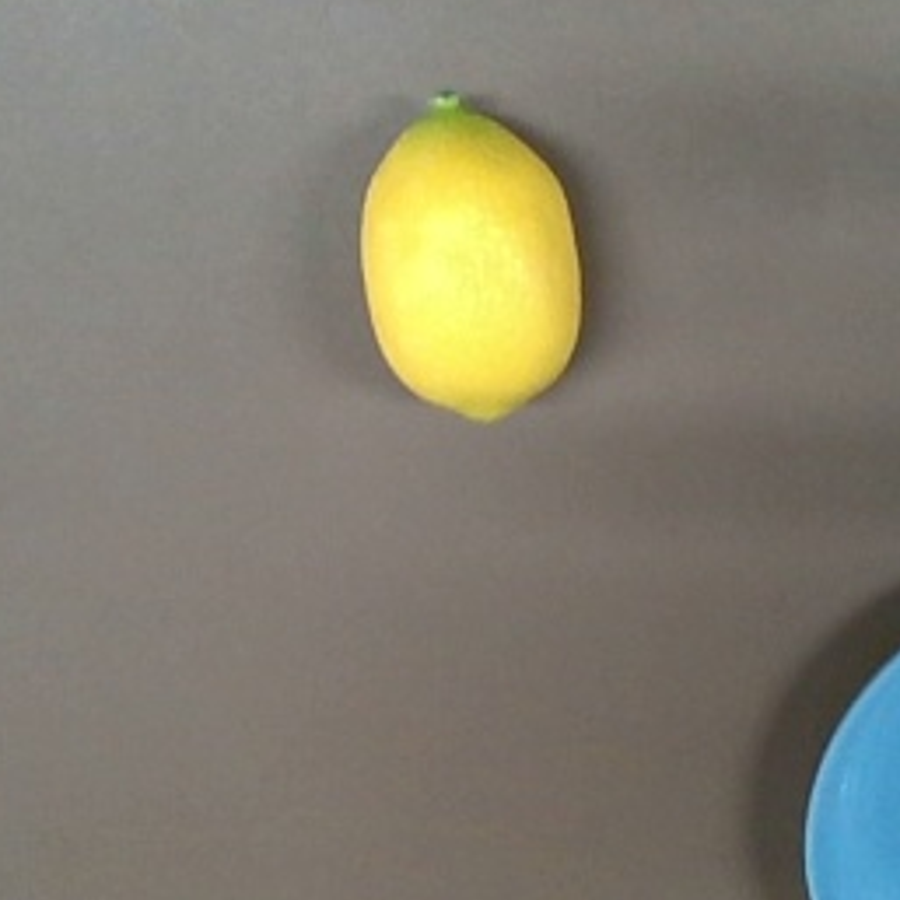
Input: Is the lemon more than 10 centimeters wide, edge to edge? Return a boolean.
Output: False
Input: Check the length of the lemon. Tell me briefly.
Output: Physically, the lemon is about 8.7 centimeters in length.
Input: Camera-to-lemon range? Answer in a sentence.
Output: The estimated depth of the lemon from the camera is 36.8 centimeters.
